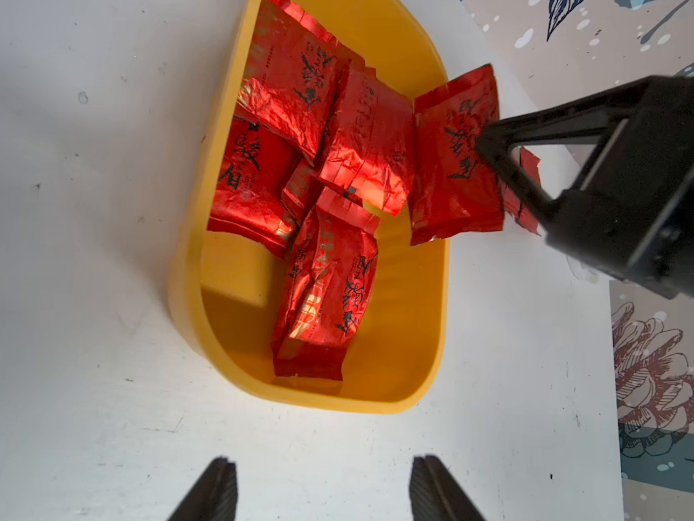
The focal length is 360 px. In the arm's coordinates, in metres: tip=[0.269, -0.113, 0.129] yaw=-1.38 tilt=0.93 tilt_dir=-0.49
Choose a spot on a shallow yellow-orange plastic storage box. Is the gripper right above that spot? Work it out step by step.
Shallow yellow-orange plastic storage box: pixel (227, 275)
Spot straight below the gripper: (176, 410)
Error right in the picture ~ 0.022 m
Error up in the picture ~ 0.067 m
Picture right, in the arm's axes = (cos(yaw), sin(yaw)) = (cos(-1.38), sin(-1.38)) = (0.190, -0.982)
Picture up, in the arm's axes = (-sin(yaw), cos(yaw)) = (0.982, 0.190)
Move = error right * picture right + error up * picture up = 0.022 * (0.190, -0.982) + 0.067 * (0.982, 0.190) = (0.070, -0.009) m
Target = tip + move = (0.269, -0.113) + (0.070, -0.009) = (0.339, -0.122) m
Length of the move = sqrt(0.070**2 + (-0.009)**2) = 0.071 m
Lined up (within 0.02 m)? 0.071 >= 0.02, so no
